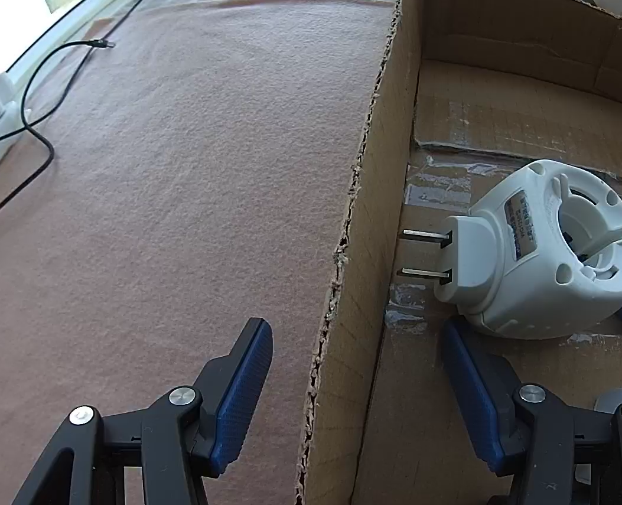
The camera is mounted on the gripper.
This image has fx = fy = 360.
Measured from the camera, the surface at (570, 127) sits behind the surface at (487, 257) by six centimetres.
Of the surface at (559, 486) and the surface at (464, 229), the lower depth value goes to the surface at (559, 486).
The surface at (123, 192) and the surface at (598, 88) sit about thirty centimetres from each other.
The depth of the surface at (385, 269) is twelve centimetres.
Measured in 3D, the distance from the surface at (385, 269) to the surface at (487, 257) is four centimetres.
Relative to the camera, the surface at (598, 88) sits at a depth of sixteen centimetres.
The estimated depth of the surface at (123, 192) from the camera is nineteen centimetres.
